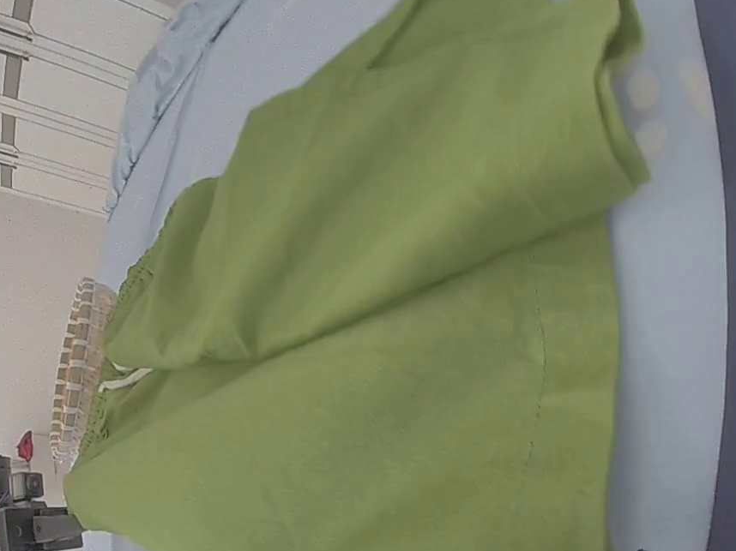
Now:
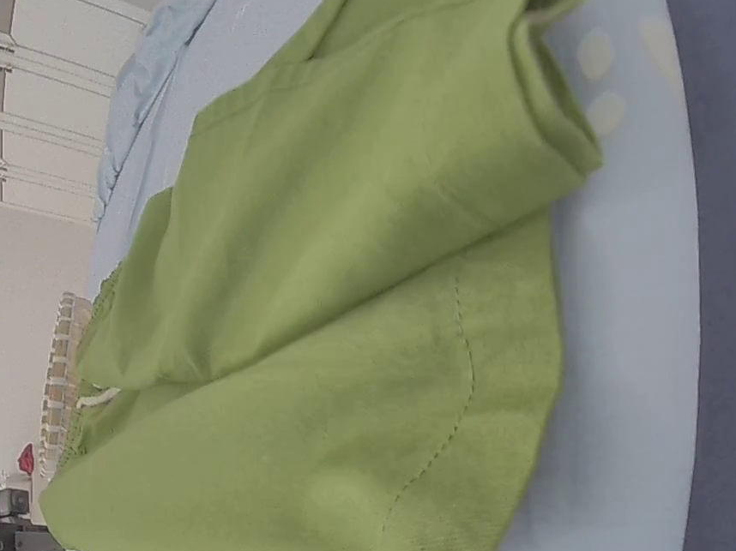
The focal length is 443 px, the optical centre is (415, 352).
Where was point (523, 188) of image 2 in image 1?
[589, 196]
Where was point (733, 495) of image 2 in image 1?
out of view
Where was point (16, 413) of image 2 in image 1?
[24, 399]
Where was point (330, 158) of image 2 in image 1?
[401, 160]
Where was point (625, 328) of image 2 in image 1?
[667, 310]
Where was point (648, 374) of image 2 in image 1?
[685, 345]
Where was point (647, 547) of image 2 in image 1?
[686, 484]
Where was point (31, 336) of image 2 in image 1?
[35, 325]
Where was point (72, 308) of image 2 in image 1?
[92, 293]
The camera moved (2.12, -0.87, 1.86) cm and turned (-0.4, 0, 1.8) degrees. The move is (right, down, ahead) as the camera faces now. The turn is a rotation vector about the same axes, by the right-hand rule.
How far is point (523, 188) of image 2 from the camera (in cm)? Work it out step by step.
Same point in image 1: (589, 196)
Lens distortion: too large to triangulate
Depth by eye: about 8.9 cm
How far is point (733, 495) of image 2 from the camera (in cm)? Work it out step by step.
Same point in image 1: out of view, so can't triangulate
Depth by eye: about 6.4 cm
